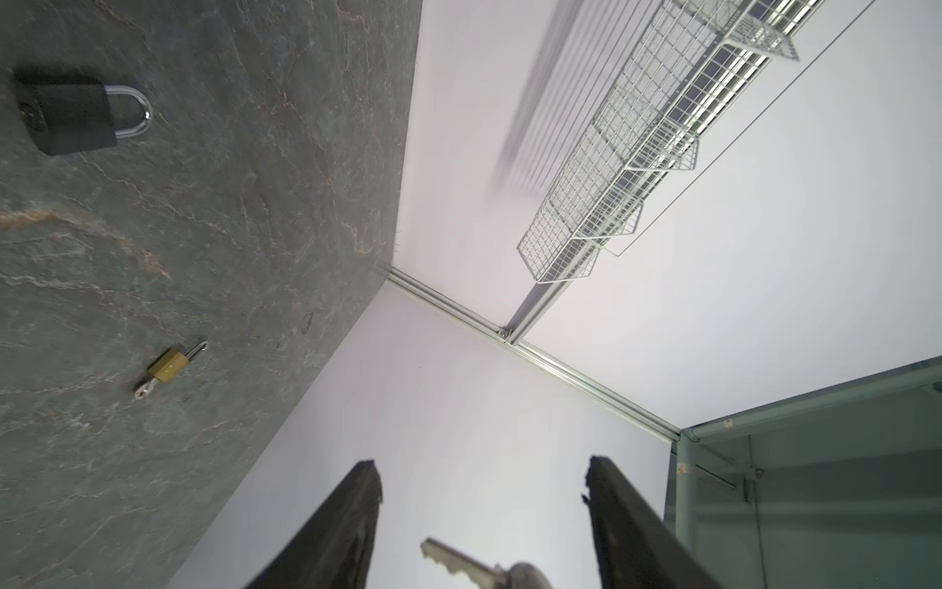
Q1. If you counted objects on each side of the photo's vertical midline, which side's count, left or right, would leave out the gold lock?
A1. Right.

Q2. In a camera coordinate system whose z axis points into the scene, would the padlock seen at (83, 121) sit at a higher z than the gold lock?
A2. No.

Q3. Should a person facing the camera turn right to look at the gold lock?
A3. Yes.

